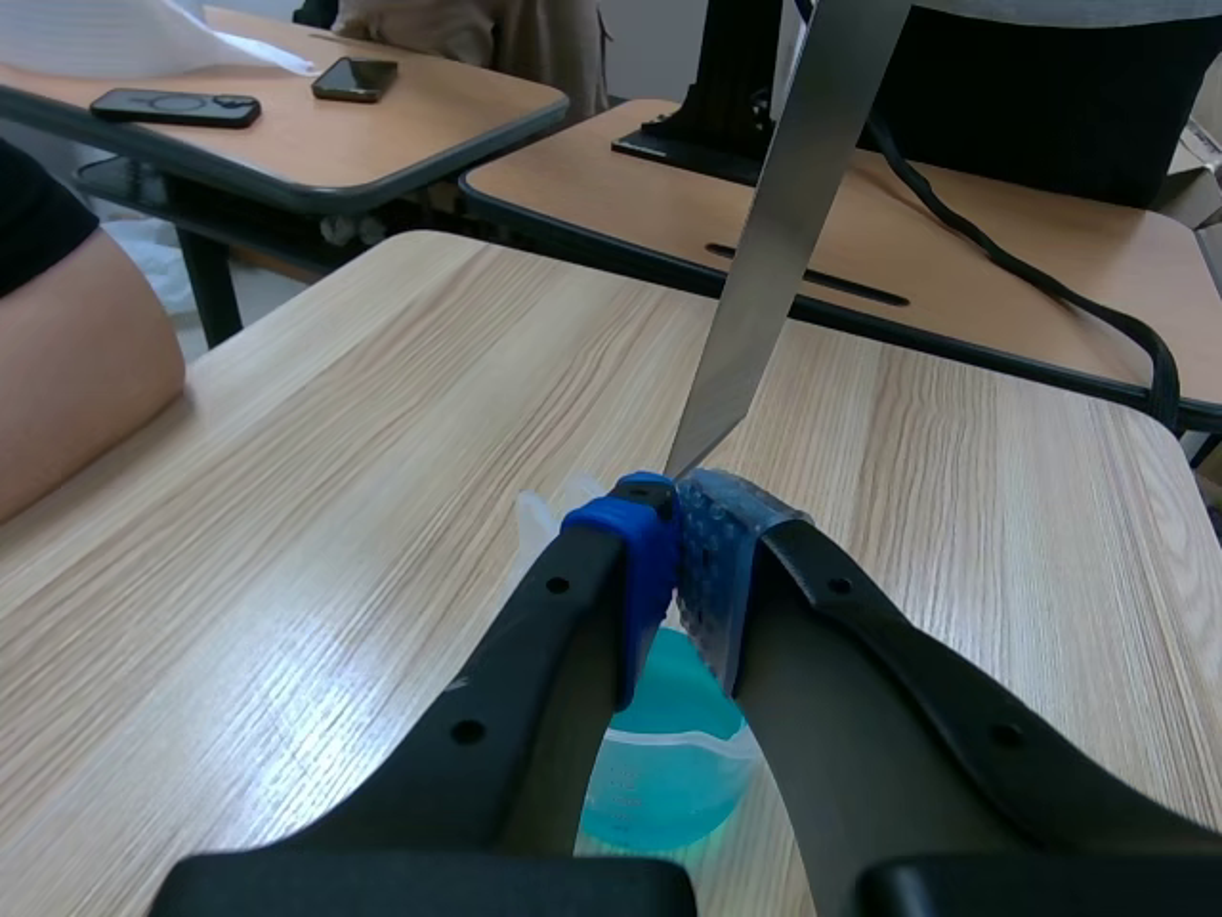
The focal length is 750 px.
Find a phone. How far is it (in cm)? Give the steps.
Location: (354, 77)
Edge pixels: (320, 77), (392, 82)
Apparent size = √((392 − 320)² + (82 − 77)²) = 72 px
Real size ≈ 8.6 cm
Distance = focal length × real size / apparent size = 750 × 8.6 / 72 = 89.6 cm
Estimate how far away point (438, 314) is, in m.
0.54
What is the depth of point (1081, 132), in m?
0.83
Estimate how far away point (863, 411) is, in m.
0.49
